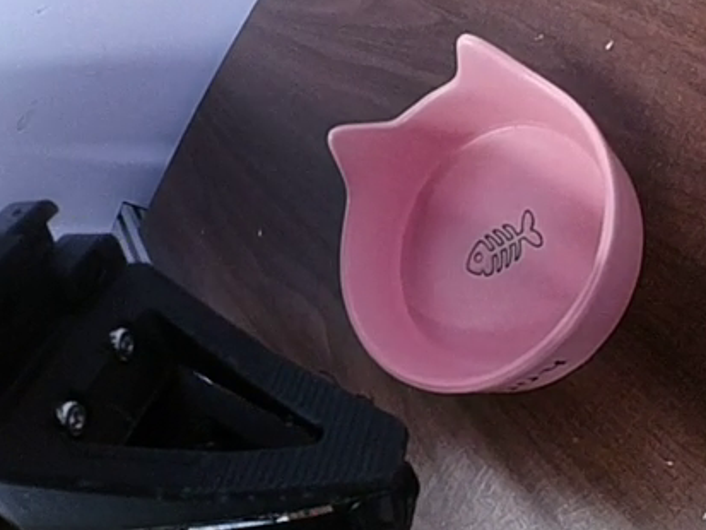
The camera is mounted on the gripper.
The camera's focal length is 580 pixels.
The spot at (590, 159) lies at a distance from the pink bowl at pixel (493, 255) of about 6 cm.
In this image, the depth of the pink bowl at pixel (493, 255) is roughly 24 cm.
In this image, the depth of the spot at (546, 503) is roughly 20 cm.
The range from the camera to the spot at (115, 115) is 54 cm.
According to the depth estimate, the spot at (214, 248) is 43 cm from the camera.
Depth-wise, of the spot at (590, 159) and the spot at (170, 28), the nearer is the spot at (590, 159).
